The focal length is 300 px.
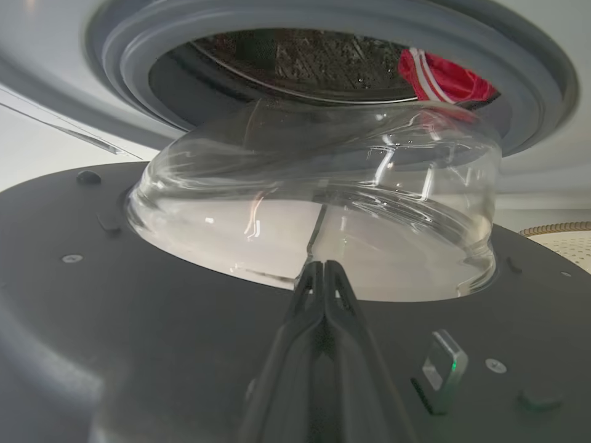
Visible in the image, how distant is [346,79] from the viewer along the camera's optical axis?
1.322 ft

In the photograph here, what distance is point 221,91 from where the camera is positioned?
0.332 meters

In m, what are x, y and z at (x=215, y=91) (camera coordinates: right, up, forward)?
(-0.084, 0.137, 0.324)

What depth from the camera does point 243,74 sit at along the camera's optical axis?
35.0cm

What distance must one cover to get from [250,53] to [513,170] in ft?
1.071

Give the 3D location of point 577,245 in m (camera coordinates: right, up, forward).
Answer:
(0.413, -0.036, 0.409)

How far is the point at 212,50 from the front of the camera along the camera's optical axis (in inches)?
12.41

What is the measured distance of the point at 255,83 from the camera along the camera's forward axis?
360 millimetres

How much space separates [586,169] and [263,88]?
1.113 ft

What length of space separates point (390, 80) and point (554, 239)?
1.057ft

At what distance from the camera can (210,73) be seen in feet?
1.040

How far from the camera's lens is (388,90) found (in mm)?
386

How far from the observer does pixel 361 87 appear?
398 mm

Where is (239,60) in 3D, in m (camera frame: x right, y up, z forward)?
(-0.064, 0.184, 0.348)

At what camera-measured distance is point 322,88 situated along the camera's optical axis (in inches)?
15.64
